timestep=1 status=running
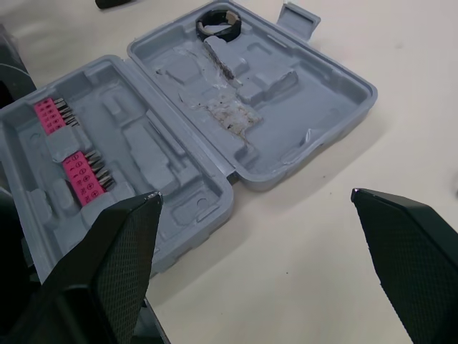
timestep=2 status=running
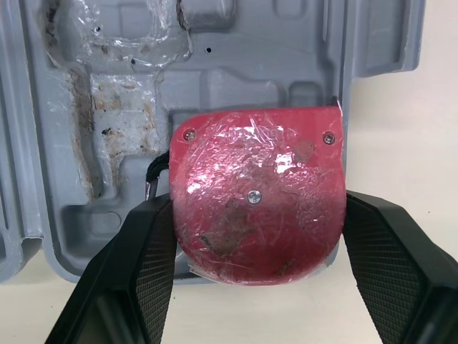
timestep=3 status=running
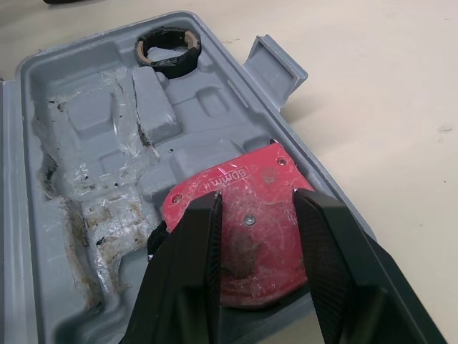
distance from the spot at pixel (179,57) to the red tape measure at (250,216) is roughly 11.9 cm
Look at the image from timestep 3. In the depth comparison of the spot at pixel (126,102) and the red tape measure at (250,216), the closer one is the red tape measure at (250,216).
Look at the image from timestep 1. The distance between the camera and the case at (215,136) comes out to 20.5 cm.
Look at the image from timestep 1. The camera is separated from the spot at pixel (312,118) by 20.9 cm.
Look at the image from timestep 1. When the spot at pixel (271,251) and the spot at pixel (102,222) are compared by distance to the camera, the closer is the spot at pixel (102,222).
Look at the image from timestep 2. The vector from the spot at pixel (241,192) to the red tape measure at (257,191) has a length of 0.5 cm.
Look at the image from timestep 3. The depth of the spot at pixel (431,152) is 14.5 cm.
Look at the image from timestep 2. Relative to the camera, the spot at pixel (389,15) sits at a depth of 9.6 cm.
